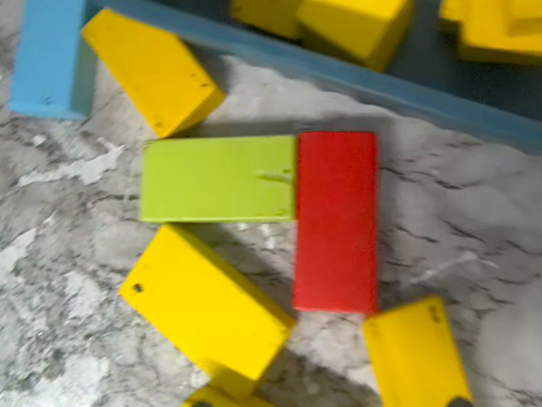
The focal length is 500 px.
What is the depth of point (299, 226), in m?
0.181
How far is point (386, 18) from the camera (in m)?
0.172
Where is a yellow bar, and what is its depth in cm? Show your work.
Location: (198, 300)
Opposite edges: (142, 254), (269, 365)
Size in the image = √((269 - 142)² + (365 - 254)²) = 169 px
True size ≈ 6.0 cm
Depth = focal length · true size / size in the image = 500 · 6.0 / 169 = 17.8 cm
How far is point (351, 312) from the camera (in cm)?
18.8
